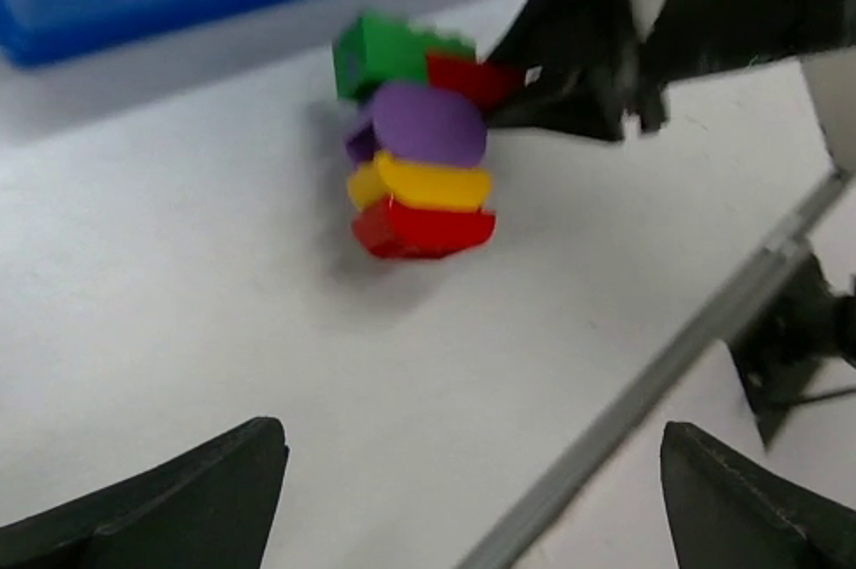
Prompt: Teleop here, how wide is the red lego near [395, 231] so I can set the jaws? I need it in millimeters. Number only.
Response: 22

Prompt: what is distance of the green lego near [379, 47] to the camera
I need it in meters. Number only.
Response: 0.30

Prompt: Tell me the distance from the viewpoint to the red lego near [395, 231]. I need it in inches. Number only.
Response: 12

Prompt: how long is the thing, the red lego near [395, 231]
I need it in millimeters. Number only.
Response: 63

